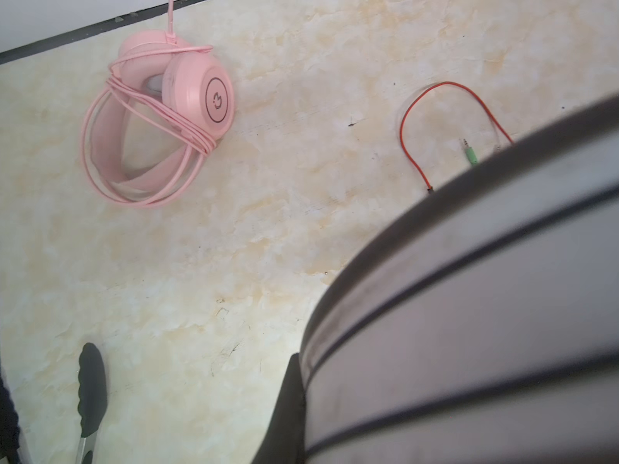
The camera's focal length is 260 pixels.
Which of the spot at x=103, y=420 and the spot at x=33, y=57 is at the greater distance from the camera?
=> the spot at x=33, y=57
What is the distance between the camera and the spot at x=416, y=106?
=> approx. 15.1 in
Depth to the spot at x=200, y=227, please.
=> approx. 14.3 in
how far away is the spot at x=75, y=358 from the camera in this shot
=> approx. 13.4 in
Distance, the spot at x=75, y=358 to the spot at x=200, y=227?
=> approx. 8.5 in
